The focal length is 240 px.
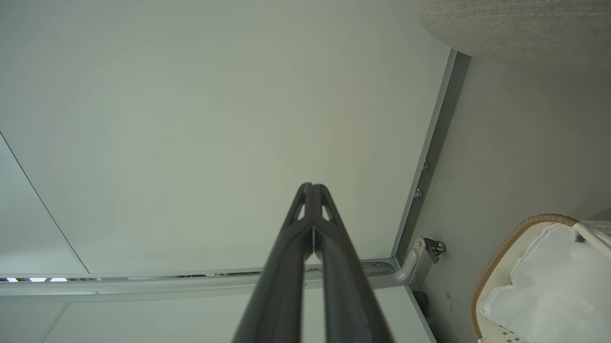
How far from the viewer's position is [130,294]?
0.75m

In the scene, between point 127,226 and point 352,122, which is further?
point 127,226

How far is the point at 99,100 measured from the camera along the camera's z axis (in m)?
0.54

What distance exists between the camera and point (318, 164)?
0.69 meters

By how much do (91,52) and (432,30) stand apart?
0.67 m

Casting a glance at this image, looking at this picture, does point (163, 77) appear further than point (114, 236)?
No

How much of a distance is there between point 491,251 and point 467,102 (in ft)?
1.25

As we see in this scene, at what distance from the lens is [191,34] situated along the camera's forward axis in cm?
50.3

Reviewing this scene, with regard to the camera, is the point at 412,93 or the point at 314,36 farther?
the point at 412,93

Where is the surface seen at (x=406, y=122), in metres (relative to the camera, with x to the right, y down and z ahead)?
(0.280, -0.136, 0.644)

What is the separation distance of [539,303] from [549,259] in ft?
0.29

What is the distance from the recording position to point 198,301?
2.398 feet

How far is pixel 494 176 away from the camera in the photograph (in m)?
0.53

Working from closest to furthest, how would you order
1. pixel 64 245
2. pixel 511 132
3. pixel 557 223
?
pixel 557 223 < pixel 511 132 < pixel 64 245

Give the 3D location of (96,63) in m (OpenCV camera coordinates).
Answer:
(-0.469, -0.244, 0.501)

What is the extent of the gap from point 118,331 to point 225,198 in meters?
0.49

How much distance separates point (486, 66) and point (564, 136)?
24.7 cm

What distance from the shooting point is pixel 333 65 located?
1.837ft

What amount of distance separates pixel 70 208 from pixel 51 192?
2.66 inches

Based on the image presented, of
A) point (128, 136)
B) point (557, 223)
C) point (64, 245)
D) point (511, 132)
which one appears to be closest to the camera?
point (557, 223)

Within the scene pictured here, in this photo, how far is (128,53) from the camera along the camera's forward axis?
0.50 meters

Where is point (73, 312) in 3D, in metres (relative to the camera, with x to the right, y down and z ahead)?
(-0.721, 0.442, 0.679)

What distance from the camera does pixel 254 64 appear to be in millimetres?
545
